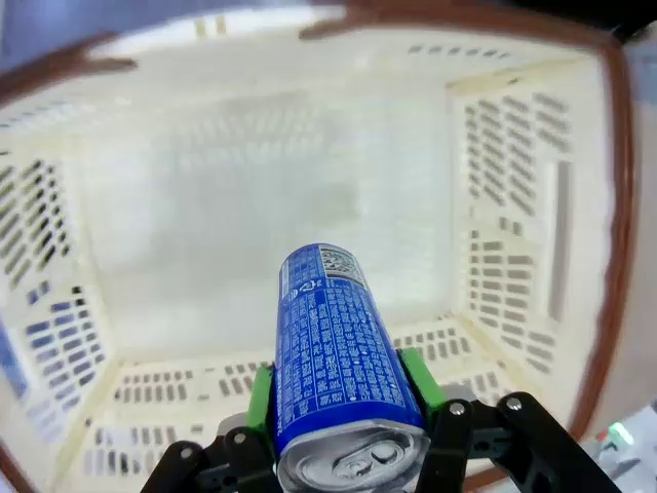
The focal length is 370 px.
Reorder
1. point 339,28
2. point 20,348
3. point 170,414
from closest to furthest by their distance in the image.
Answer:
point 339,28
point 20,348
point 170,414

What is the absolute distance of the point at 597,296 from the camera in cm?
17.0

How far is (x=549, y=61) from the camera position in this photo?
0.159 meters

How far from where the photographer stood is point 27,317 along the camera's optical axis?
198mm

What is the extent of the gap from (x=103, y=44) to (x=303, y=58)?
3.81 inches

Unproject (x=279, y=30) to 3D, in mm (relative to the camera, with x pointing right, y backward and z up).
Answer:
(-20, -114, 85)

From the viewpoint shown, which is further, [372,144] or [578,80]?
[372,144]

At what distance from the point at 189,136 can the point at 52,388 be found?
0.233m

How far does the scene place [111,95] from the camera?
16.1 cm

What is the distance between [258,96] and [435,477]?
293 mm

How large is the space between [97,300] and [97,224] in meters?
0.072

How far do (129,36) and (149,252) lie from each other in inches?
9.31

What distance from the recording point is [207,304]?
1.084 feet

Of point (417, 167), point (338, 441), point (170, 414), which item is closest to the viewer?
point (338, 441)

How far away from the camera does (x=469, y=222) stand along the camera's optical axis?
1.035 feet

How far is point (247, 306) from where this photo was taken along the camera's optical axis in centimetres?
33.7

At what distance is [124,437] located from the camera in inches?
9.37

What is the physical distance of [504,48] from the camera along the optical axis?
0.145 m

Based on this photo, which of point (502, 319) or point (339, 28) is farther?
point (502, 319)

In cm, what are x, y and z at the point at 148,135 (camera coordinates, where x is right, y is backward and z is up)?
(-16.0, -27.5, 11.2)

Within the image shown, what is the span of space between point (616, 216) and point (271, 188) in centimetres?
25.5

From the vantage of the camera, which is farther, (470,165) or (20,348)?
(470,165)

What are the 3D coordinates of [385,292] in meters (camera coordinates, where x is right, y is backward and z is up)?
(0.047, -0.354, -0.025)
